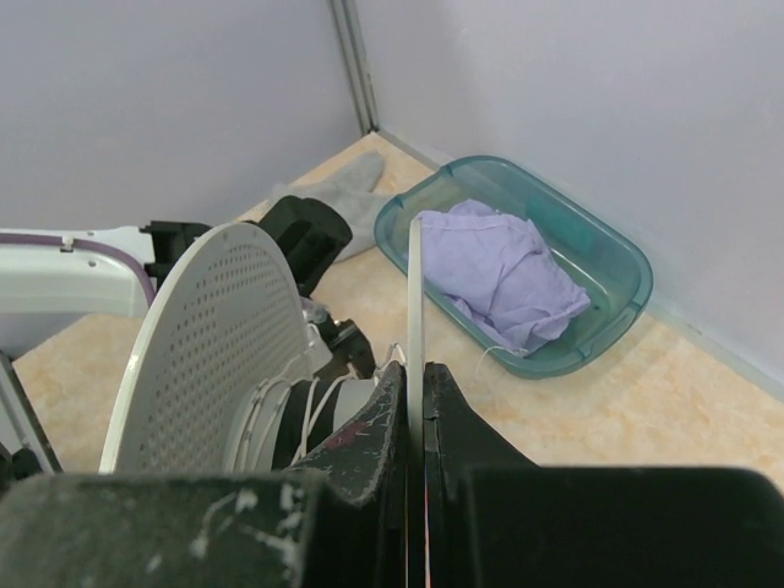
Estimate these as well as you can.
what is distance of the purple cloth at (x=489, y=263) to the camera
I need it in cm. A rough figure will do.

approx. 69 cm

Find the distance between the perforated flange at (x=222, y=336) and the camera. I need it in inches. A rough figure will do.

approx. 6 in

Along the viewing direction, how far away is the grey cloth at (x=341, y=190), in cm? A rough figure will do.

approx. 90 cm

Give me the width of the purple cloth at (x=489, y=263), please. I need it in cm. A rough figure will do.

approx. 15 cm

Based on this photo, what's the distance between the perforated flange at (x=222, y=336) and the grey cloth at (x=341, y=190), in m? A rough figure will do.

approx. 0.77 m

